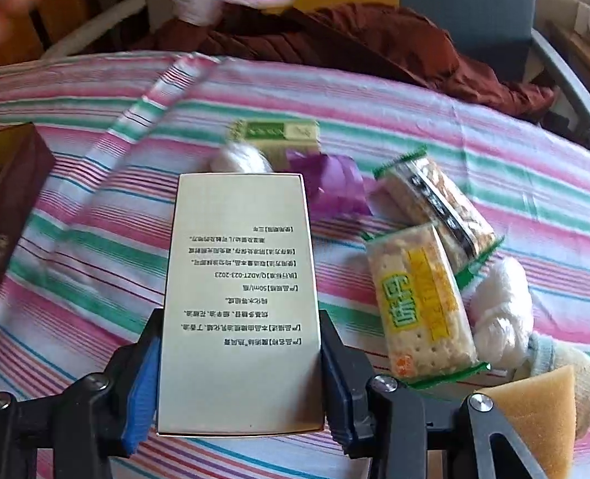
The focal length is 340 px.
How far is the green-and-white packet at (279, 132) located from pixel (406, 160), in meters? A rough figure will do.
0.10 m

I'd like the distance from the camera to the purple wrapper. Report lengths in meters. A rough figure will do.
0.22 m

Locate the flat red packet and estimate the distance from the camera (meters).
I don't see a flat red packet.

At what distance from the camera does the striped tablecloth at (516, 195) appear, in meters? A rough figure will do.
0.27 m

Locate a pale printed carton and estimate the distance from the camera (meters).
(241, 300), 0.10 m

Could you work out the distance between pixel (425, 98) and pixel (310, 310), in meters? A rough figure will do.
0.33 m

I'm wondering how far pixel (456, 299) is from pixel (492, 17). Report lengths in meters. A rough figure will do.
0.82 m

